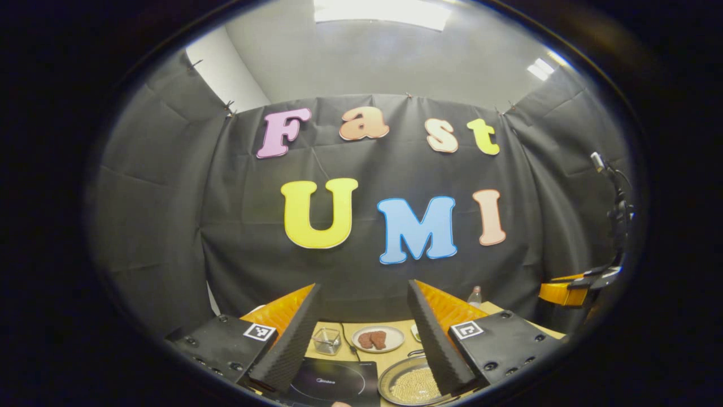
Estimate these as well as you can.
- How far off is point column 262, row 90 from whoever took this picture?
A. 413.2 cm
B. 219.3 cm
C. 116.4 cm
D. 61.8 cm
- B. 219.3 cm
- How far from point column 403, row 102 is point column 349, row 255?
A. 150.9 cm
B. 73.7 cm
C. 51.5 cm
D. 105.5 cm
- D. 105.5 cm
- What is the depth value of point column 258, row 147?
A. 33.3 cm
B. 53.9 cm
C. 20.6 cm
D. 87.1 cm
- D. 87.1 cm
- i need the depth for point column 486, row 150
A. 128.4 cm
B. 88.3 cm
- B. 88.3 cm
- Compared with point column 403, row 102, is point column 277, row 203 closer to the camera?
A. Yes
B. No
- A. Yes
